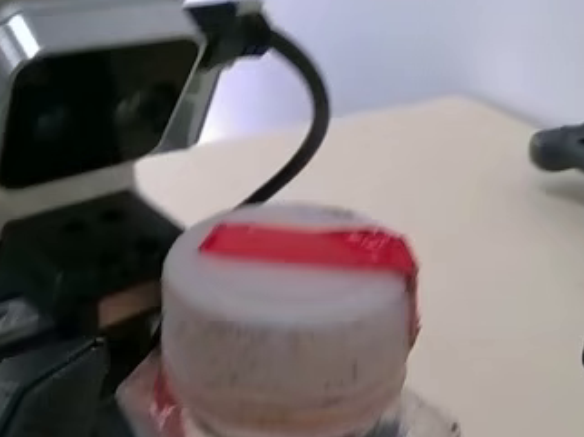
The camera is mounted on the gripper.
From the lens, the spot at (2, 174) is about 15cm away.
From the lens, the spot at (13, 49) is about 13cm away.
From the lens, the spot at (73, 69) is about 13cm away.
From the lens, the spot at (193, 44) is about 15cm away.
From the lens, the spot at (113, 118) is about 15cm away.
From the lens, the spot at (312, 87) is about 21cm away.
